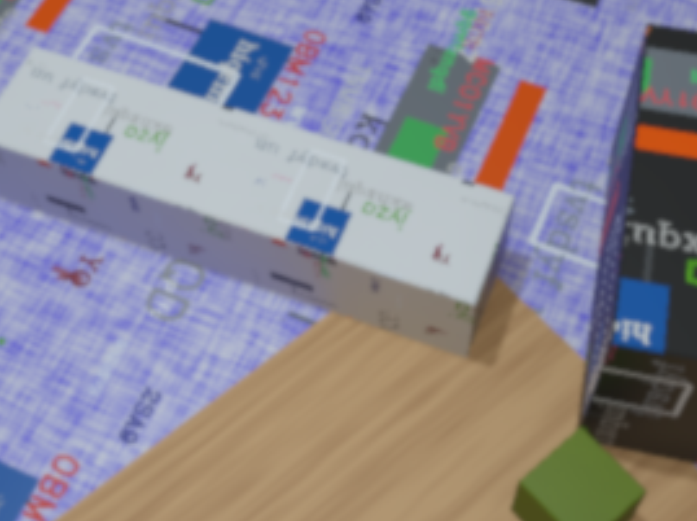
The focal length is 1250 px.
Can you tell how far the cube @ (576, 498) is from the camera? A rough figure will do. Maybe 15in.
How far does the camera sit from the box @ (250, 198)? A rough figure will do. It's 17in away.
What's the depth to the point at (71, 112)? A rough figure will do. Looks like 17in.
